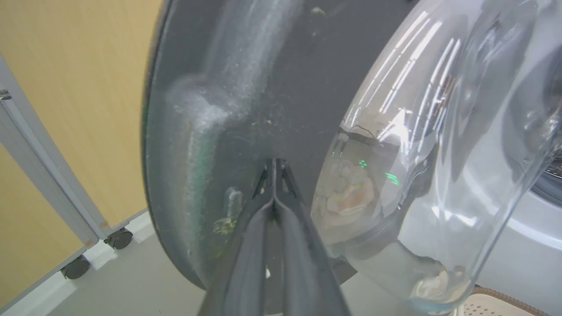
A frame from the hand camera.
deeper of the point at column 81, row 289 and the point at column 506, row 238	The point at column 81, row 289.
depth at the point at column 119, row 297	55.8 cm.
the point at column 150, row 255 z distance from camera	66.0 cm.
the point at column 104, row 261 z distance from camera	62.9 cm.
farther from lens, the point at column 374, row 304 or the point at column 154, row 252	The point at column 154, row 252.
